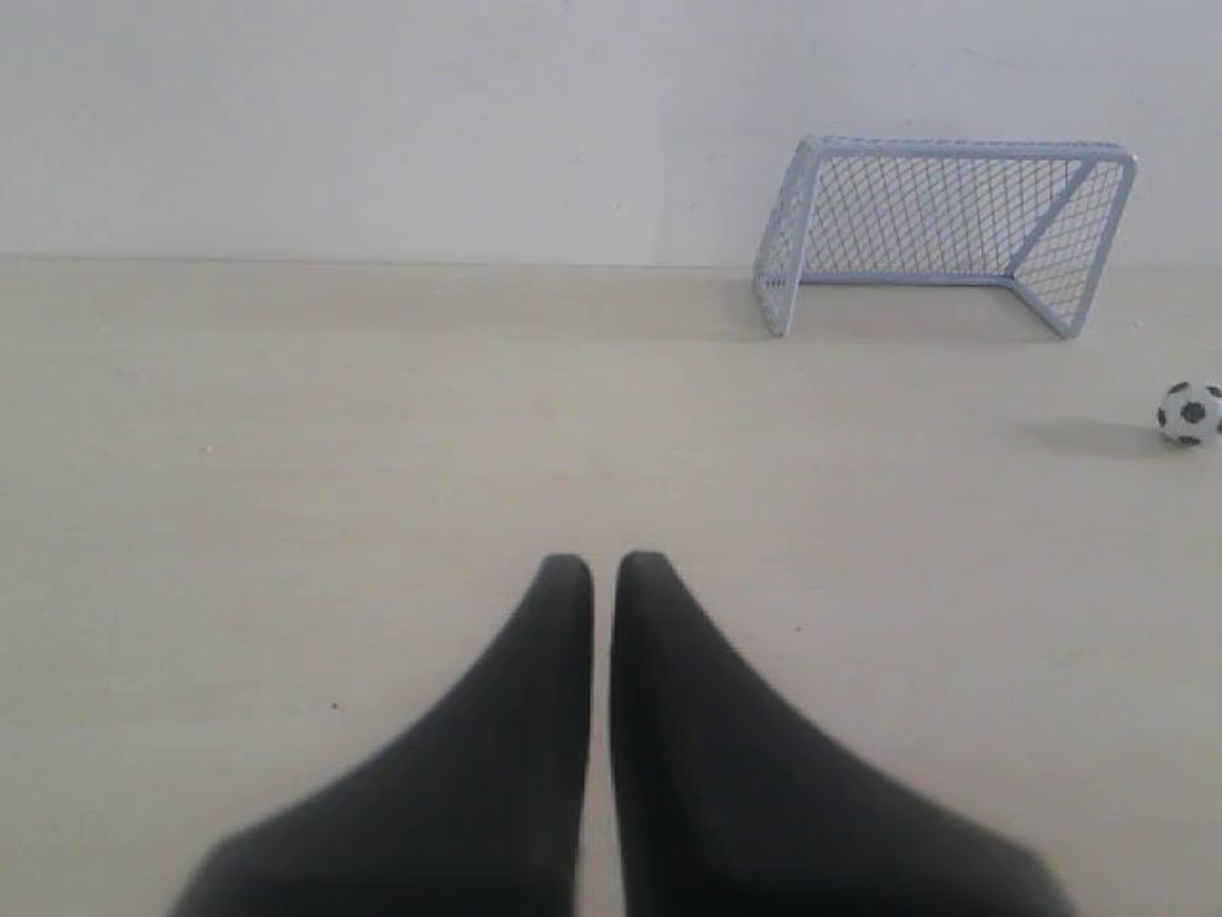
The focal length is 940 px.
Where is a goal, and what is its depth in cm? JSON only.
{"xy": [946, 228], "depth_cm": 69.3}
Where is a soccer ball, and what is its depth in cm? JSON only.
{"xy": [1188, 415], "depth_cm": 50.6}
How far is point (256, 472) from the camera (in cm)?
47.4
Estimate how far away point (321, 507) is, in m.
0.45
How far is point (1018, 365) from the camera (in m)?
0.59
